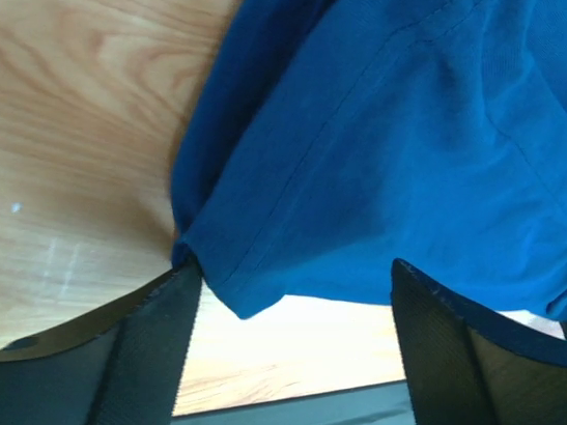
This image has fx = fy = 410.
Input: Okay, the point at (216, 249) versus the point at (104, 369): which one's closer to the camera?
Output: point at (104, 369)
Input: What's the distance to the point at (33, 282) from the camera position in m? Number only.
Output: 0.124
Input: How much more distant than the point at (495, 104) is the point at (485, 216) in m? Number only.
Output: 0.057
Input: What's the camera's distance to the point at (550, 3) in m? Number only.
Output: 0.141
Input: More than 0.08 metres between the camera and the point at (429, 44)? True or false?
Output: True
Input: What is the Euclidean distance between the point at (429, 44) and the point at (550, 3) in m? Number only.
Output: 0.061
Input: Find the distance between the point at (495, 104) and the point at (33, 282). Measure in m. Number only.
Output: 0.171
